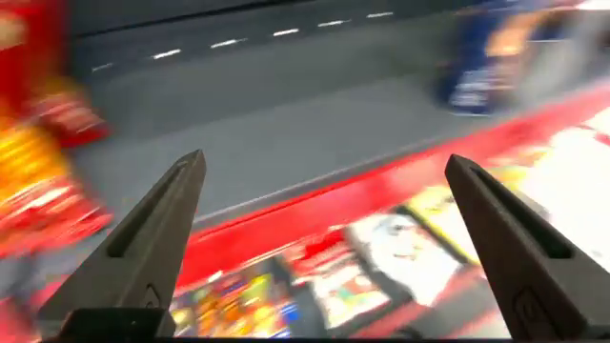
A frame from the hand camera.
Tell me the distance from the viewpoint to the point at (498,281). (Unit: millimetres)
Somewhere near 94 millimetres.

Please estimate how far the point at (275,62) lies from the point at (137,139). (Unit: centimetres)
About 21.2 centimetres, straight-line.

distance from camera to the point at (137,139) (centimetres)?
Approximately 31.2 centimetres.

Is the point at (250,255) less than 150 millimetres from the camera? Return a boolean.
False

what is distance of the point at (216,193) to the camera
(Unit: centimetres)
Depth: 25.5 centimetres.

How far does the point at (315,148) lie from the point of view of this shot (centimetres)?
About 29.4 centimetres from the camera.

